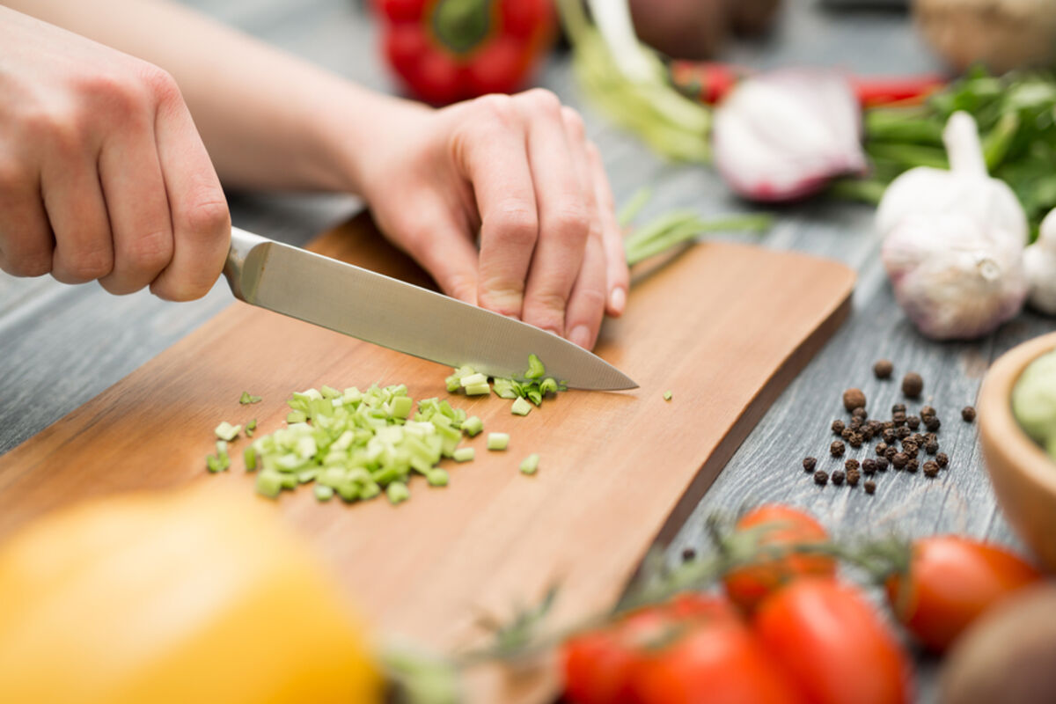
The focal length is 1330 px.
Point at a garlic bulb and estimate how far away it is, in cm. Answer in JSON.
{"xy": [955, 241], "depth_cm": 49.7}
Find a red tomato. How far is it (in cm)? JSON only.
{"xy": [954, 586], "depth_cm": 36.9}
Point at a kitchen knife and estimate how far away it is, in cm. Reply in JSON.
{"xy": [401, 316], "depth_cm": 47.3}
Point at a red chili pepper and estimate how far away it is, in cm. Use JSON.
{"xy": [865, 89], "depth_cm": 65.7}
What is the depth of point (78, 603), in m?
0.330
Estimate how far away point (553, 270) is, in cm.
48.2
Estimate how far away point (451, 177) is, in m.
0.525
